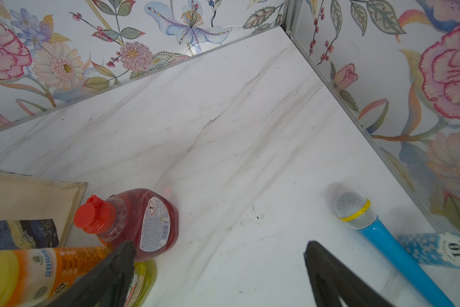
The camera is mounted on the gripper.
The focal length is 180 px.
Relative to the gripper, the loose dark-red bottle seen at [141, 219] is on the left.
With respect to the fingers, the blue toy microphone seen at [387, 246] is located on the right.
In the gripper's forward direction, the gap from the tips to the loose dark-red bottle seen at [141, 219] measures 0.099m.
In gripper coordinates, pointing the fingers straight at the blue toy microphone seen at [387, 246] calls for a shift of 0.252m right and 0.150m down.
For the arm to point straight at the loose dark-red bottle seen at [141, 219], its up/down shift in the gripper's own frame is 0.081m down.
